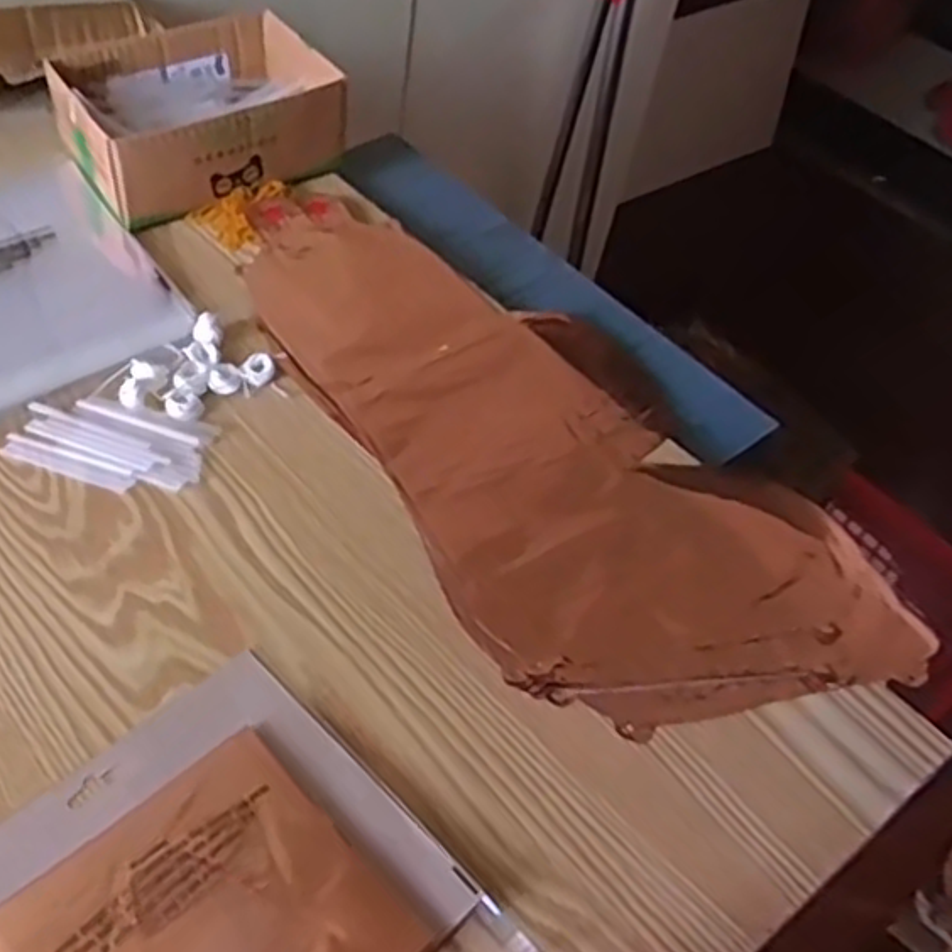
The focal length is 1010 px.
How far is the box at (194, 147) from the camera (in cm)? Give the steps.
Edges: (65, 145), (345, 79)
Real size ≈ 20.9 cm
Size in pixels = √((345 − 65)² + (145 − 79)²) = 288 px
Distance from the camera = focal length × real size / size in pixels = 1010 × 20.9 / 288 = 73.3 cm
